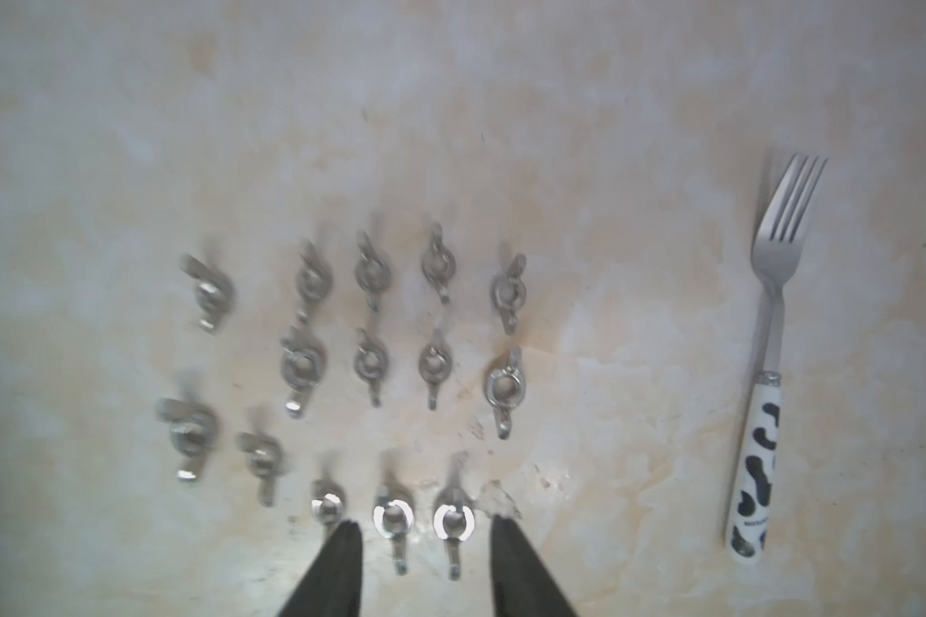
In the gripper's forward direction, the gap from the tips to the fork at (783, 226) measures 11.4 cm.
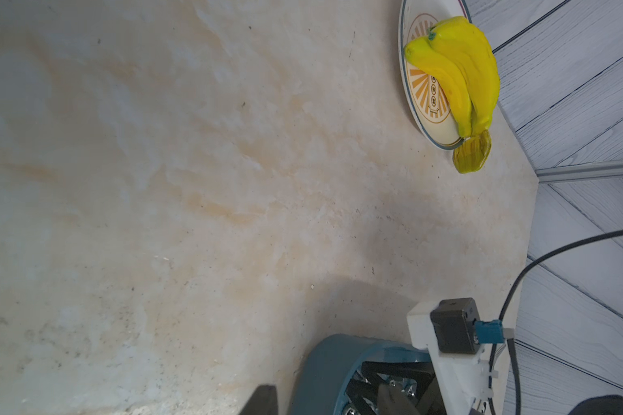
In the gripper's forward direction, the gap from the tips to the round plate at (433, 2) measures 37.9 cm.
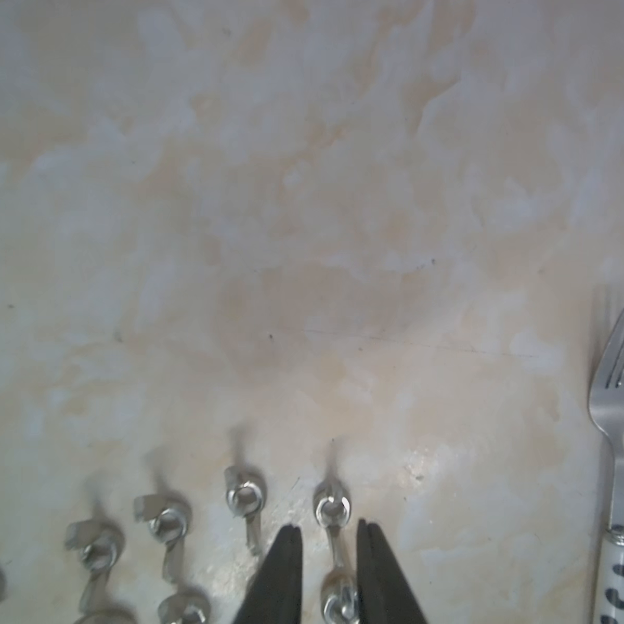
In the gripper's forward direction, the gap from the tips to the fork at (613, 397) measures 6.4 cm.
